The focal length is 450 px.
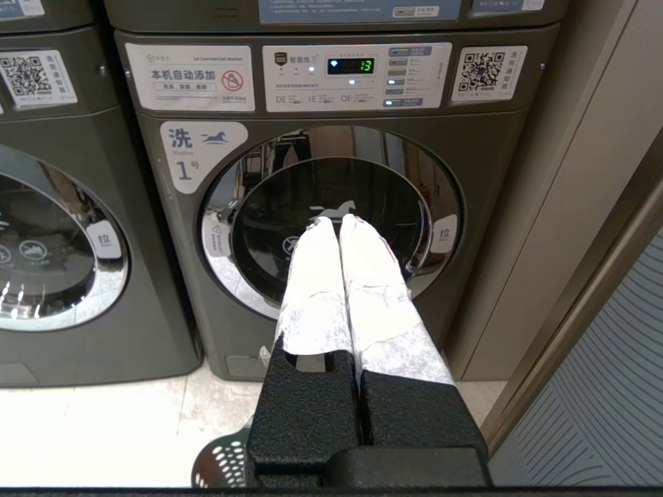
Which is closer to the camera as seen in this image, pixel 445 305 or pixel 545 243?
pixel 545 243

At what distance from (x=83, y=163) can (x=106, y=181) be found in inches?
2.04

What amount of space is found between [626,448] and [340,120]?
0.583 m

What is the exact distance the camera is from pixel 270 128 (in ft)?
2.460

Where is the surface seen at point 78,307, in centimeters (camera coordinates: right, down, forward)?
(-60.9, 14.2, 104.9)

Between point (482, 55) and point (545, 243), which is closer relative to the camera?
point (482, 55)

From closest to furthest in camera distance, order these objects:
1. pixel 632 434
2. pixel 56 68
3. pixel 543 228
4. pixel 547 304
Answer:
pixel 632 434
pixel 56 68
pixel 543 228
pixel 547 304

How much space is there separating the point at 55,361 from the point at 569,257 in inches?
51.91

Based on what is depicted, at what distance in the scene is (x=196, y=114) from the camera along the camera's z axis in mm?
726

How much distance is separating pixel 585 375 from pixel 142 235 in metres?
0.829

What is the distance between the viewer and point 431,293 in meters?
1.097

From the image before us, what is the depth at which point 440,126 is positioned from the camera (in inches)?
30.76

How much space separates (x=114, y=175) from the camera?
829 millimetres

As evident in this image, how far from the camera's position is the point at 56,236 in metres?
0.912

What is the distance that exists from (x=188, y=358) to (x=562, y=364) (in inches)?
39.49

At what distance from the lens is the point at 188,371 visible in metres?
1.324

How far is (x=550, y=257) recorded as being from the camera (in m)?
1.014

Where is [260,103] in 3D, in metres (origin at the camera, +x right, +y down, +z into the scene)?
(-0.113, -0.230, 0.717)

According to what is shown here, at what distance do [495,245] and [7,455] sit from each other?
1.363m

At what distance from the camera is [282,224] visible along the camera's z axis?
3.004 feet

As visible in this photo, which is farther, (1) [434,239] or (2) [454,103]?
(1) [434,239]

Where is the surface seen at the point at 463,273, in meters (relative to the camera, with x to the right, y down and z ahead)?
(0.305, 0.059, 1.081)

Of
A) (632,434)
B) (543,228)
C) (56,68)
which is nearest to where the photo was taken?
(632,434)
